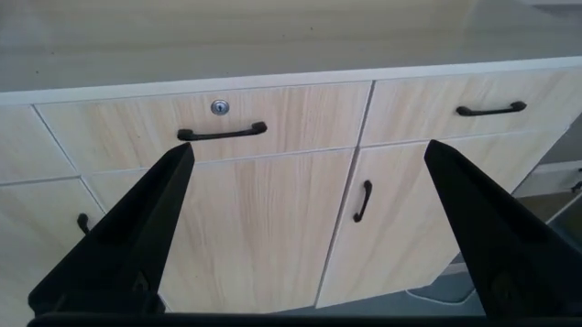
Query: Can you tell if the surface at column 264, row 173 is more than 0.3 m away from the camera? Reply YES or NO.
Result: YES
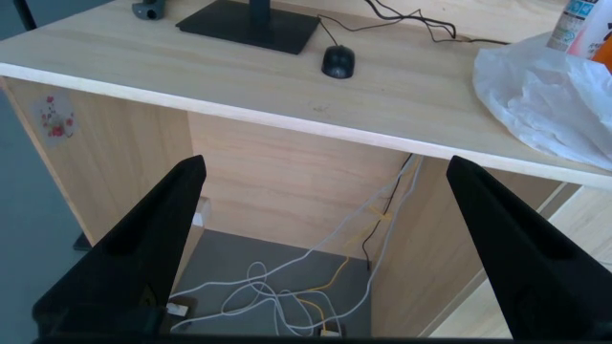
Query: Can you tell if the surface at column 96, row 29 is more than 1.1 m away from the camera? Reply YES or NO.
Result: NO
